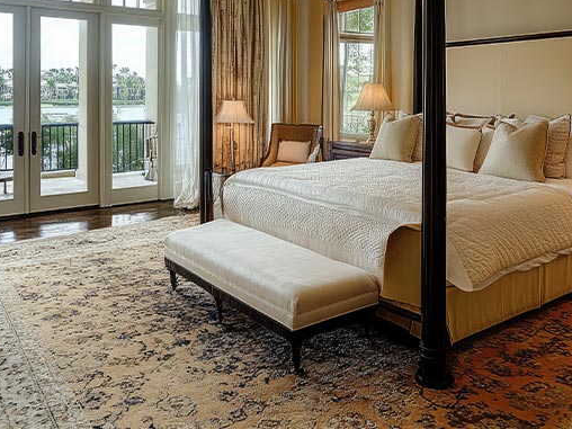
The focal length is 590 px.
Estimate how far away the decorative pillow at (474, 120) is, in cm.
512.1
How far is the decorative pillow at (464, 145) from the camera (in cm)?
473.8
